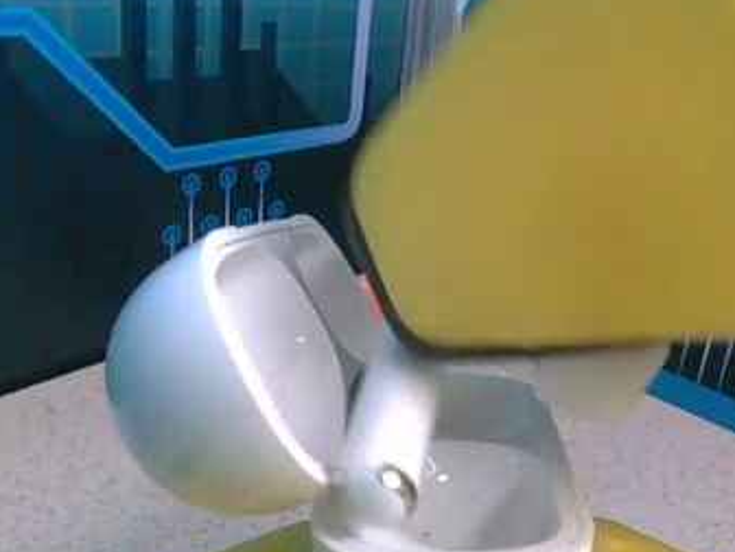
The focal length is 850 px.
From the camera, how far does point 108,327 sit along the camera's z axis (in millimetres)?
677

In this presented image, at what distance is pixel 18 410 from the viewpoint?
0.60 m

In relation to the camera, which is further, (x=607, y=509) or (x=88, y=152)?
(x=88, y=152)

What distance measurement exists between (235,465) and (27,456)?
0.53 meters

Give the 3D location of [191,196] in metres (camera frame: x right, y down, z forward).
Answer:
(-0.140, -0.064, 0.694)

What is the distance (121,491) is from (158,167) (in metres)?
0.25

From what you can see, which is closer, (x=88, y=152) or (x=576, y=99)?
(x=576, y=99)

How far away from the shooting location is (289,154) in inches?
29.86

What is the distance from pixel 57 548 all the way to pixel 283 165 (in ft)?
1.25

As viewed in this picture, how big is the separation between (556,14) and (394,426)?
1.38 inches

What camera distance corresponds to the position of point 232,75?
685mm

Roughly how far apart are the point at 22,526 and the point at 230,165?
1.078ft

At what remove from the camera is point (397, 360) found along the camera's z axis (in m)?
0.07

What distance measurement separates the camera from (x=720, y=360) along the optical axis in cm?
70.9

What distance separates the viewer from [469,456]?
0.07m

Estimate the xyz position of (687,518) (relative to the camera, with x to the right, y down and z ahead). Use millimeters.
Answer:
(209, 158, 542)

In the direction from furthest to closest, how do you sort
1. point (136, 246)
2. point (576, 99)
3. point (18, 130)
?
point (136, 246) → point (18, 130) → point (576, 99)

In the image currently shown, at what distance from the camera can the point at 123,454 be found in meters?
0.57

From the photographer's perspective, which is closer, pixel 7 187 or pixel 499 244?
pixel 499 244

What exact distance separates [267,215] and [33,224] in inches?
8.43

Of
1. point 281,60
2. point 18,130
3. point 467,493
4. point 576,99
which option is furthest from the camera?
point 281,60

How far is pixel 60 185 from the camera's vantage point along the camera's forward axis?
1.992 ft

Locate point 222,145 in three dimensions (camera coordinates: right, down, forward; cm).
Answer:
(-11.7, -10.6, 70.1)
